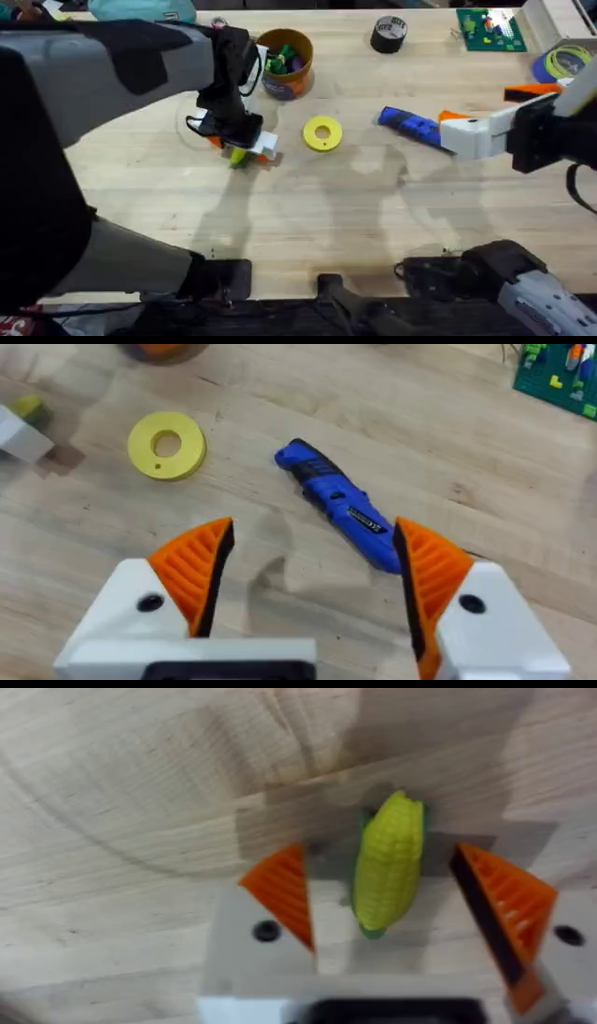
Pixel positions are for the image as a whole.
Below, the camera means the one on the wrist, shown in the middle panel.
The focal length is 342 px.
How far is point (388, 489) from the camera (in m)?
0.44
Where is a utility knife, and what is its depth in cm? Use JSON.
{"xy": [338, 503], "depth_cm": 38.8}
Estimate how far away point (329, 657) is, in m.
0.39
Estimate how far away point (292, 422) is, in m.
0.45
